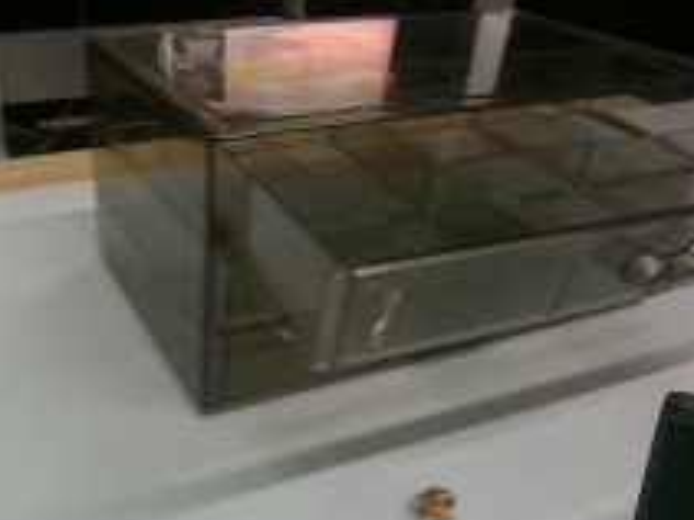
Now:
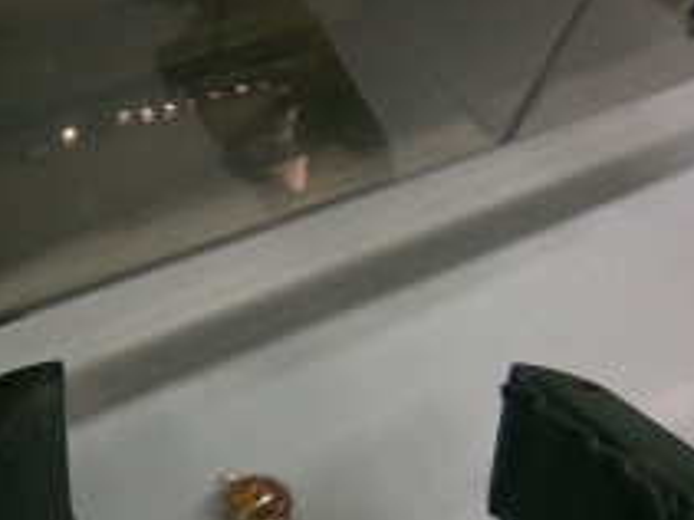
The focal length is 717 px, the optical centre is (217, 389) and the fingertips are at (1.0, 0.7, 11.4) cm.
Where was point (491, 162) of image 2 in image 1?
[537, 346]
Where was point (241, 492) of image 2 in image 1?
[428, 495]
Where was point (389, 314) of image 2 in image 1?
[495, 429]
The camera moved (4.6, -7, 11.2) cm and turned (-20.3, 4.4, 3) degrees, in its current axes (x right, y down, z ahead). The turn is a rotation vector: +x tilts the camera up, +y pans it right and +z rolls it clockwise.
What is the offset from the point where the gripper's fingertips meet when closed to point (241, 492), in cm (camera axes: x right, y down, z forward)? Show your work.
Same point in image 1: (428, 495)
Lens distortion: small
Without the rotation = (428, 495) rotated by (20.3, -4.4, -3) degrees = (370, 229)
Parallax in y = 229 - 492 = -263 px
Pixels from centre = 229 - 389 = -160 px
Depth = (focal length * move down - pixels from centre * move ahead) / parallax = (717 * (-7) - (-160) * 11.2) / (-263) = (-5019 - (-1792)) / (-263) = -3227 / (-263) = 12.3 cm
Right of the camera = (x - centre x) * depth / focal length = (241 - 217) * 12.3 / 717 = 0.4 cm
Down from the camera = (y - centre y) * depth / focal length = (492 - 389) * 12.3 / 717 = 1.8 cm
From the fingertips = (right, down, depth) - fingertips = (0.4, 1.8, 12.3) - (1.0, 0.7, 11.4) = (-0.6, 1.1, 0.9) cm
If I closed now, would that point be between the fingertips? maybe
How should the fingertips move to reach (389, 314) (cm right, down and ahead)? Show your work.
Same point in image 1: (495, 429)
Lens distortion: small
Without the rotation = (495, 429) rotated by (20.3, -4.4, -3) degrees = (439, 157)
Parallax in y = 157 - 314 = -157 px
Pixels from centre = 157 - 389 = -232 px
Depth = (focal length * move down - pixels from centre * move ahead) / parallax = (717 * (-7) - (-232) * 11.2) / (-157) = (-5019 - (-2598.4)) / (-157) = -2420.6 / (-157) = 15.4 cm
Right of the camera = (x - centre x) * depth / focal length = (389 - 217) * 15.4 / 717 = 3.7 cm
Down from the camera = (y - centre y) * depth / focal length = (314 - 389) * 15.4 / 717 = -1.6 cm
From the fingertips = (right, down, depth) - fingertips = (3.7, -1.6, 15.4) - (1.0, 0.7, 11.4) = (2.7, -2.3, 4.0) cm
If I closed now, would that point be between the fingertips? no
